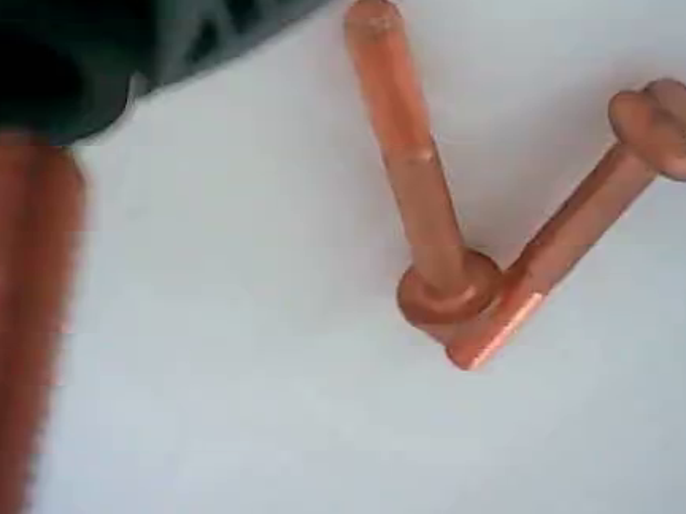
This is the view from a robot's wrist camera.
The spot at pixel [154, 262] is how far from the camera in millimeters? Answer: Approx. 143 mm
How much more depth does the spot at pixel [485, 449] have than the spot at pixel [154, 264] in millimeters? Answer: Approx. 75 mm
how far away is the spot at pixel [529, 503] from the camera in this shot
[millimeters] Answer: Approx. 231 mm
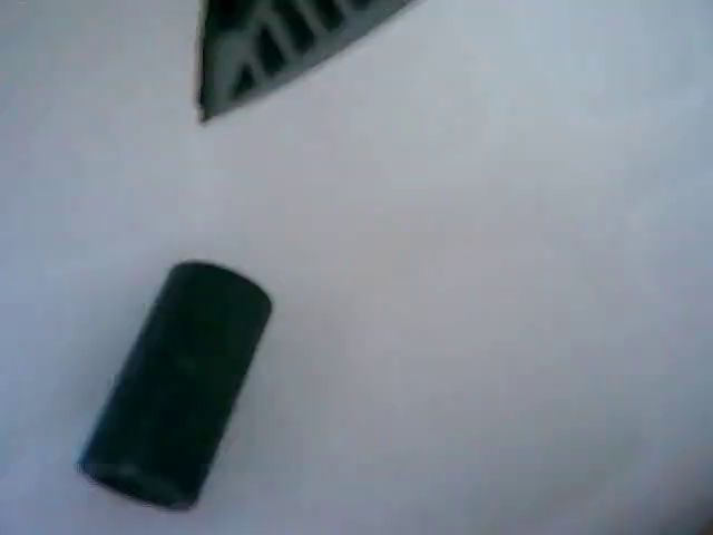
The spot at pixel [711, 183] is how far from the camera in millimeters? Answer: Approx. 167 mm
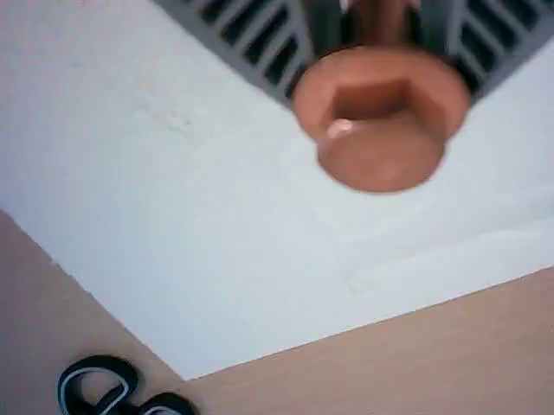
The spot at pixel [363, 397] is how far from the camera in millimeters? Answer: Approx. 242 mm
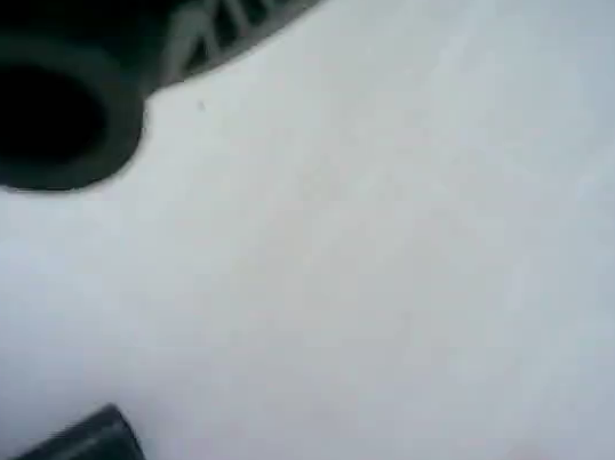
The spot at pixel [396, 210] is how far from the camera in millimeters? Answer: Approx. 299 mm
